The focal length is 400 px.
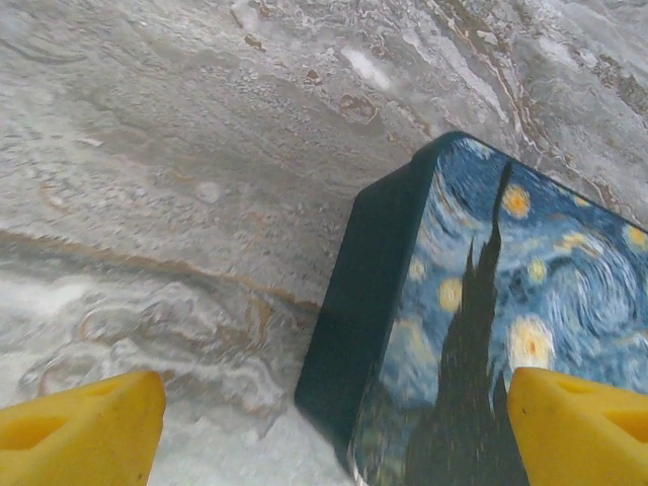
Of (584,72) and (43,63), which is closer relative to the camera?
(43,63)

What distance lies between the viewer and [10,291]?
15.6cm

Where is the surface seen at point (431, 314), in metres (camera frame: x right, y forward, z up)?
(0.035, 0.134, -0.024)

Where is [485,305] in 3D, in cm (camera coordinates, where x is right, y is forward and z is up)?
(5.6, 14.2, -2.2)

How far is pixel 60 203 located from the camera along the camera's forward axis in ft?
0.543

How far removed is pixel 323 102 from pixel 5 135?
143mm

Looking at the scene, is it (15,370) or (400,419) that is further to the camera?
(15,370)

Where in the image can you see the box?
(477, 303)

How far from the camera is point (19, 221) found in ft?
0.524

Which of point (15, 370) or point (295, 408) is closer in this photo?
point (15, 370)

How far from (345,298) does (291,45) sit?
138 millimetres

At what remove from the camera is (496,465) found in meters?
0.136

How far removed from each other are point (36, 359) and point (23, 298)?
0.99 inches

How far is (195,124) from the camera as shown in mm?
189

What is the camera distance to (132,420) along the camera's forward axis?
8.0 centimetres

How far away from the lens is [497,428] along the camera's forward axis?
5.43 inches

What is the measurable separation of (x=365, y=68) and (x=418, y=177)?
110 mm

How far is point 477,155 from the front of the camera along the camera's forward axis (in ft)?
0.487
